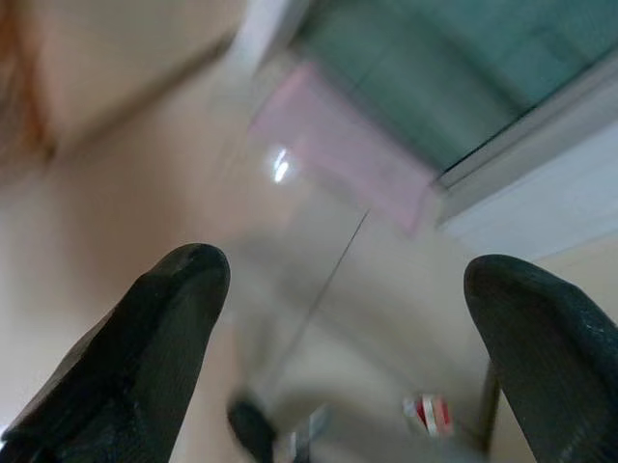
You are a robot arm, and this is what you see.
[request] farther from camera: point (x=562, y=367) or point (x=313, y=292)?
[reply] point (x=313, y=292)
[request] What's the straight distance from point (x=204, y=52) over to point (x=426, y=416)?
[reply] 97.5 cm
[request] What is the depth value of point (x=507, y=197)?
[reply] 91.5 cm
